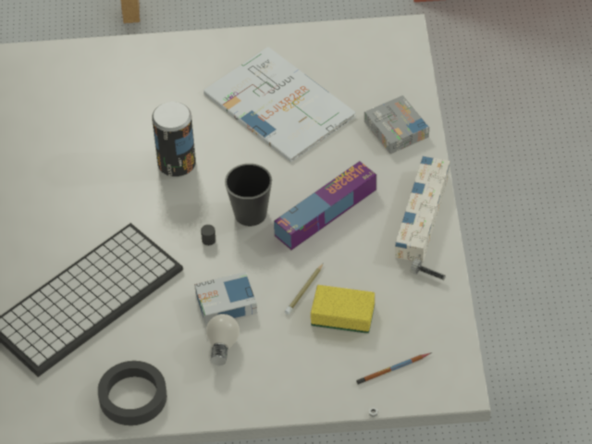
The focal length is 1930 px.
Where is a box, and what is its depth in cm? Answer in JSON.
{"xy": [325, 205], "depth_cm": 313.9}
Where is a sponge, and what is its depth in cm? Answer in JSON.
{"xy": [342, 309], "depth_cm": 301.3}
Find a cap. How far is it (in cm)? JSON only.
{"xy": [208, 235], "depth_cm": 312.4}
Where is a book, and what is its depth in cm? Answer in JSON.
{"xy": [279, 104], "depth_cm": 333.2}
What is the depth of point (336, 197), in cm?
315.0
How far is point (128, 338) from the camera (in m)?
3.028
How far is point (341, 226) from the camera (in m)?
3.164
